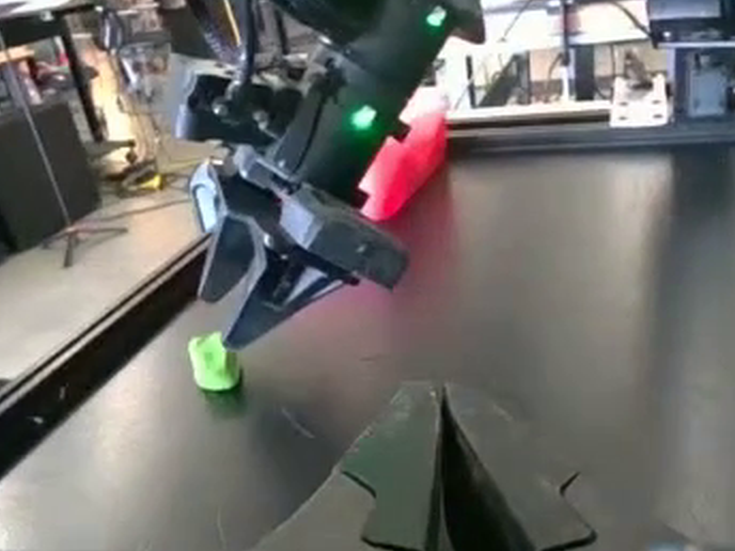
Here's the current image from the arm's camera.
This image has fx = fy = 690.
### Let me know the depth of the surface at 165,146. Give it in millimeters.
4241 millimeters from the camera.

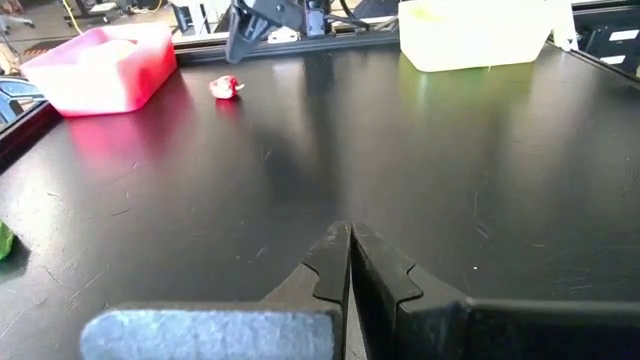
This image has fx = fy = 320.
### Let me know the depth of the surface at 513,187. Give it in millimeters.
257 millimeters from the camera.

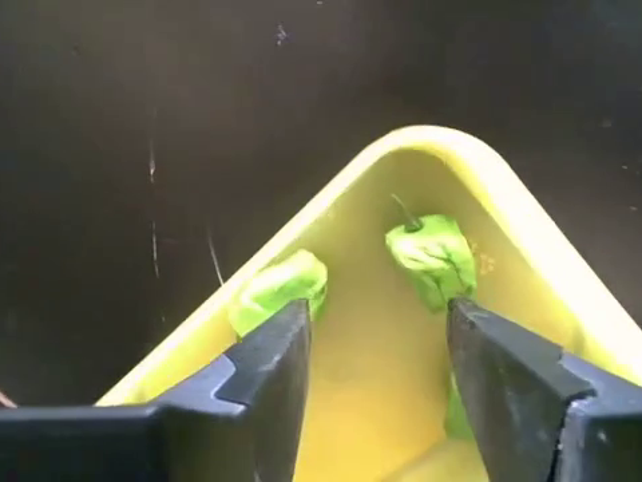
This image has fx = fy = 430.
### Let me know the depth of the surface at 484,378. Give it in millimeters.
82 millimeters from the camera.

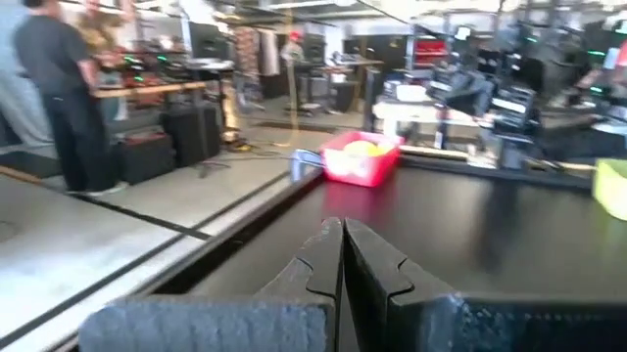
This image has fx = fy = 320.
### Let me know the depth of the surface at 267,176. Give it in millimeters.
3047 millimeters from the camera.

